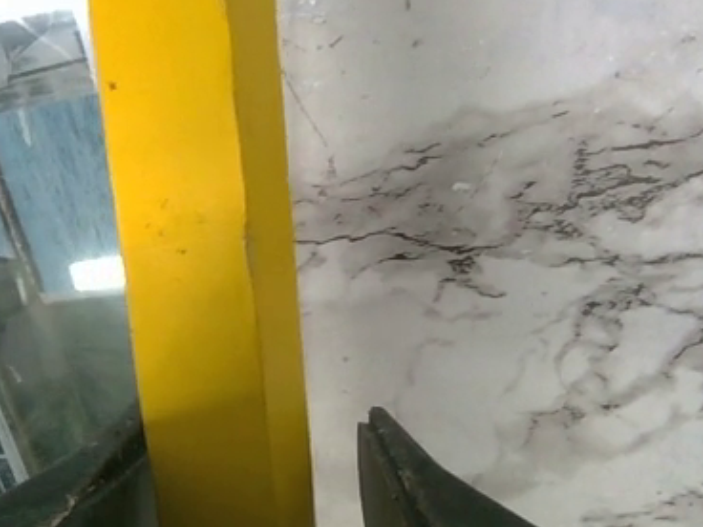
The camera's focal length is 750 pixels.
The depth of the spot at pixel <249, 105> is 104 mm.
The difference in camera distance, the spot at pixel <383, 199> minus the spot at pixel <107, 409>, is -28 mm.
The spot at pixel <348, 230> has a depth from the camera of 175 mm.
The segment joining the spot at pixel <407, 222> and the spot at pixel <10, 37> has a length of 100 mm.
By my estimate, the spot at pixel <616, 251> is 167 mm from the camera.
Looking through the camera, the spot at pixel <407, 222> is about 172 mm away.
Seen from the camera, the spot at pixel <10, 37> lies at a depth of 168 mm.
